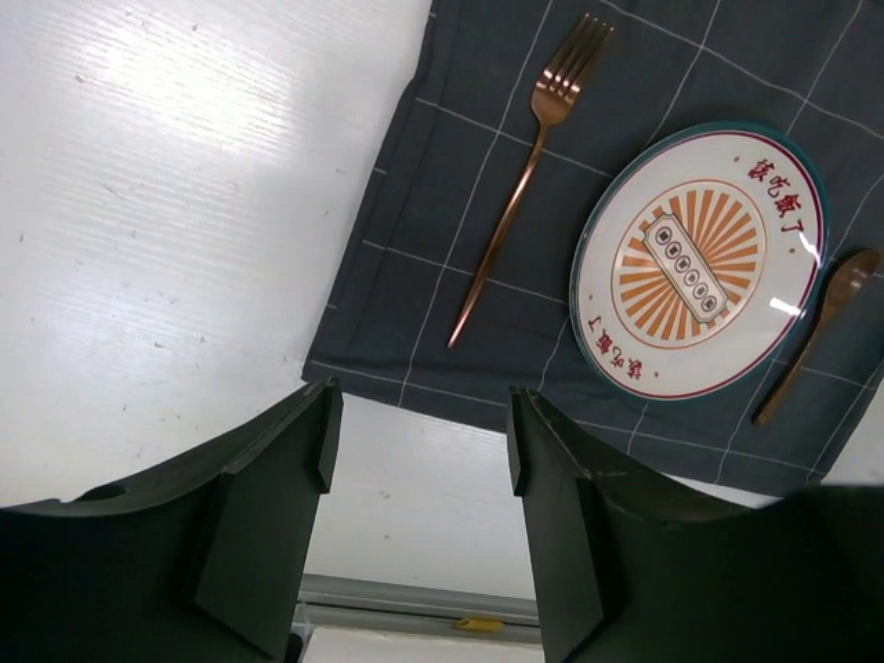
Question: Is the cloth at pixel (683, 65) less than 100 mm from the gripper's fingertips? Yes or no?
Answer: no

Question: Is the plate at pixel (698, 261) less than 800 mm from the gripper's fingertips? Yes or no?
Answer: yes

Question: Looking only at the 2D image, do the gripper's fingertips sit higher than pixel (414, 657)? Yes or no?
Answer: yes

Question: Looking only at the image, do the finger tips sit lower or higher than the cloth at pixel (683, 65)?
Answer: lower

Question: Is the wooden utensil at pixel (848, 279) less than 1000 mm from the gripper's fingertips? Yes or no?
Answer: yes

